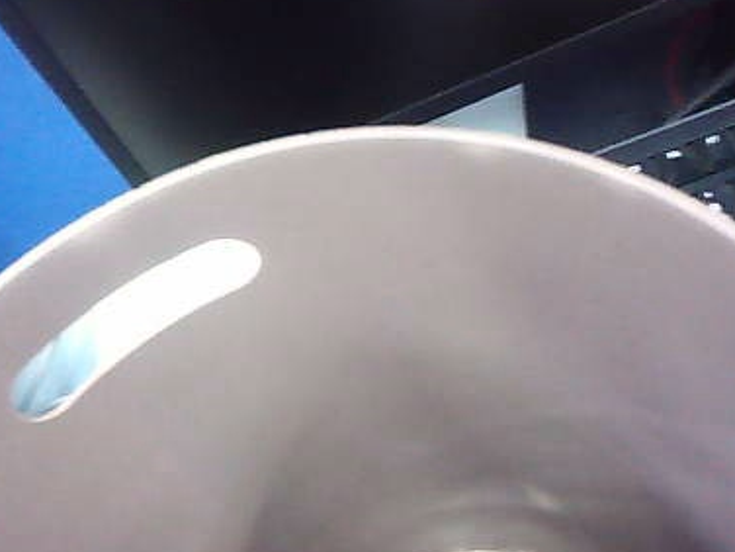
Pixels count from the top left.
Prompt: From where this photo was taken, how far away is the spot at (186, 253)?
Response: 8.7 in

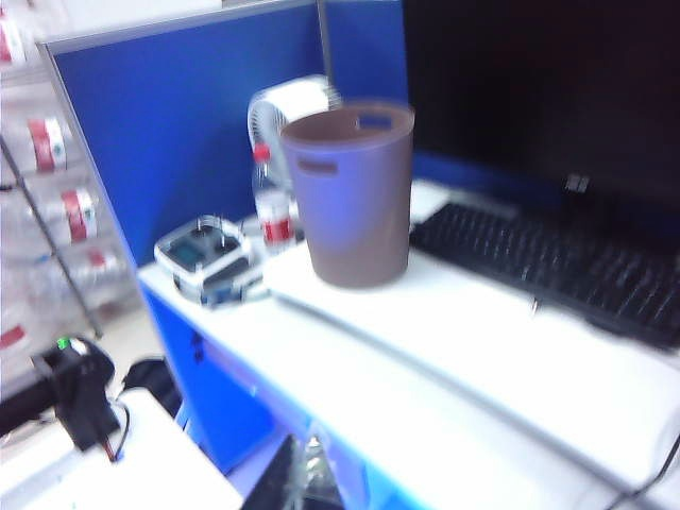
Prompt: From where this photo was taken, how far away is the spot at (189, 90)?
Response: 38.0 in

